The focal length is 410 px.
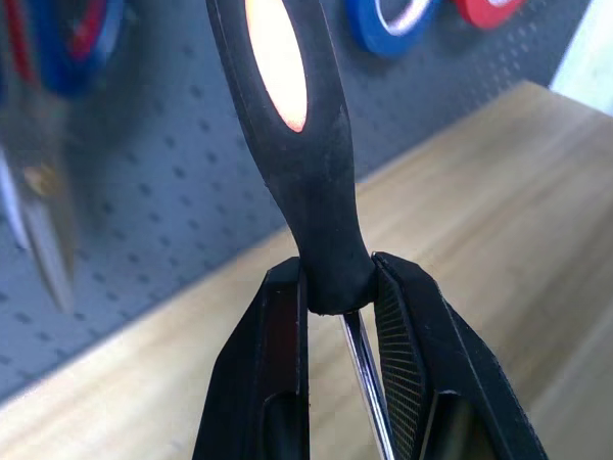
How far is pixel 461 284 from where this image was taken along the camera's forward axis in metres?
0.350

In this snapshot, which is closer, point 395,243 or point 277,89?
point 277,89

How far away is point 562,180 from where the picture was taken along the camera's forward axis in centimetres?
44.3

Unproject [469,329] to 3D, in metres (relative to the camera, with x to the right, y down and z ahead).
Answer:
(0.029, 0.018, 0.071)

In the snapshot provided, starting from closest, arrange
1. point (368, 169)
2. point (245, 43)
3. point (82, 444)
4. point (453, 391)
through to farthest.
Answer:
point (453, 391)
point (245, 43)
point (82, 444)
point (368, 169)

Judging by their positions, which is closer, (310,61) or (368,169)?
(310,61)

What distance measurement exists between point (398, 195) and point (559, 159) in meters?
0.210

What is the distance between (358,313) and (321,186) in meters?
0.034

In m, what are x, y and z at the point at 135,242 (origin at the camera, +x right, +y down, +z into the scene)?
(-0.118, 0.009, 0.274)

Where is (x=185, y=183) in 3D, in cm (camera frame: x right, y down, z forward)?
(-8.2, -3.2, 27.0)

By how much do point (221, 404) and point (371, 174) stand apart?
0.392 metres

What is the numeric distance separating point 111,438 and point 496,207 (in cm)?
39.1

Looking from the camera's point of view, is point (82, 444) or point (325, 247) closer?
point (325, 247)

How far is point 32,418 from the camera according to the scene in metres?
0.269

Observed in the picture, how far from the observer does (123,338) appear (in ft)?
1.016

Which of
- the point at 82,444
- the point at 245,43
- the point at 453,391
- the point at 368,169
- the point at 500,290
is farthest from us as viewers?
the point at 368,169

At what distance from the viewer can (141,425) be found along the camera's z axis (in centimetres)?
26.8

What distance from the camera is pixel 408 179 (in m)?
0.432

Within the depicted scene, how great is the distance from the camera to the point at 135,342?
30.7 centimetres

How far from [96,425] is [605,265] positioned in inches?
17.34

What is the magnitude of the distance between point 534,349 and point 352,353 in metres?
0.274

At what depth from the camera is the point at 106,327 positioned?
30.4cm

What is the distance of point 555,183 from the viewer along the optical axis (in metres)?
0.439
